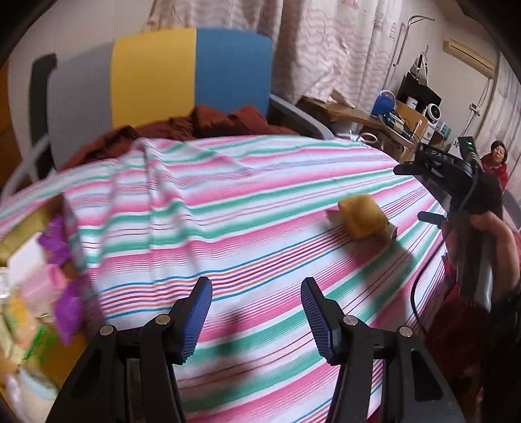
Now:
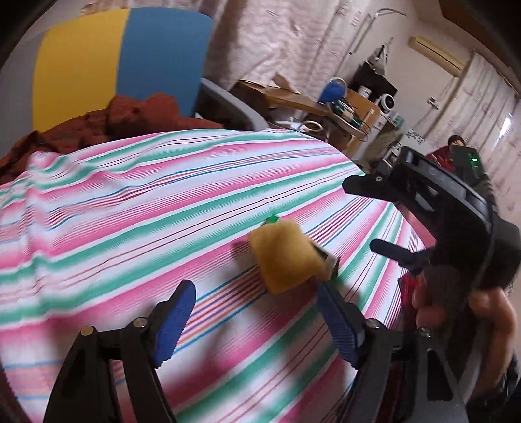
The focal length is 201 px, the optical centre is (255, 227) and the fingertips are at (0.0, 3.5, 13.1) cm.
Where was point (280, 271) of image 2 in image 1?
[362, 222]
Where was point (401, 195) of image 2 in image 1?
[423, 169]
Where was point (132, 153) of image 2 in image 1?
[241, 147]
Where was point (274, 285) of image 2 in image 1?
[358, 231]
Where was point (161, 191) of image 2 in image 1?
[272, 174]
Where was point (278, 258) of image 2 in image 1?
[360, 214]
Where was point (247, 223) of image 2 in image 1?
[334, 199]
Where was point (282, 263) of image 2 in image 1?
[363, 217]
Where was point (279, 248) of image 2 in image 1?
[360, 208]
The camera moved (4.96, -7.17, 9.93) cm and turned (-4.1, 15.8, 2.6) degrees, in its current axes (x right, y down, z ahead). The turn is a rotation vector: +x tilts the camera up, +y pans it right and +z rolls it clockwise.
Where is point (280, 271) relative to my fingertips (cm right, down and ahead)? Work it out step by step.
In image 1: (362, 222)
Lens distortion: large, but it has little effect on this depth
Corrected for the turn = (362, 222) rotated by (4.1, -15.8, -2.6) degrees = (298, 205)
Shift in y = 205 - 271 = -66 px
Pixels from centre = 205 - 227 = -22 px
Depth = (focal length * move down - pixels from centre * move ahead) / shift = (201 * (-7.17) - (-22) * 9.93) / (-66) = (-1441.17 - (-218.46)) / (-66) = -1222.71 / (-66) = 18.5 cm
Right of the camera = (x - centre x) * depth / focal length = (280 - 255) * 18.5 / 201 = 2.3 cm
Down from the camera = (y - centre y) * depth / focal length = (271 - 227) * 18.5 / 201 = 4.0 cm
Offset = (right, down, depth) - fingertips = (2.3, 4.0, 18.5) - (0.0, 3.5, 13.1) = (2.3, 0.5, 5.4) cm
Between the fingers? no
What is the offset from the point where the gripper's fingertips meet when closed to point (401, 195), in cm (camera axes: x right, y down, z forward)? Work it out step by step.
In image 1: (423, 169)
Lens distortion: too large to triangulate
Depth ≈ 11.4 cm
Right of the camera ≈ 10.3 cm
Down from the camera ≈ -2.3 cm
Offset = (right, down, depth) - fingertips = (10.3, -2.3, 11.4) - (0.0, 3.5, 13.1) = (10.3, -5.8, -1.7) cm
Between the fingers? no
